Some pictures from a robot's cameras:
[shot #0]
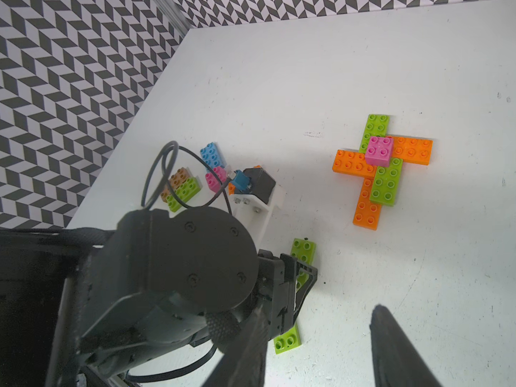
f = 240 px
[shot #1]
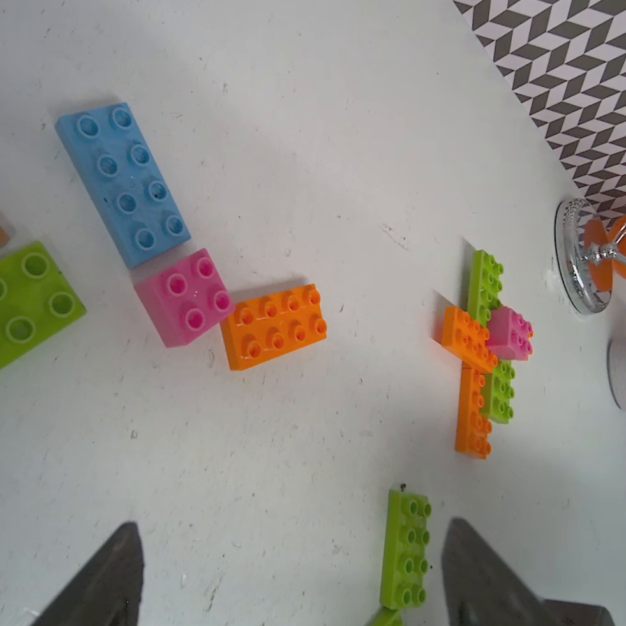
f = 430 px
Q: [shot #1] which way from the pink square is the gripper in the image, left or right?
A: Right
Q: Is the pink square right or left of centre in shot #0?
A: Right
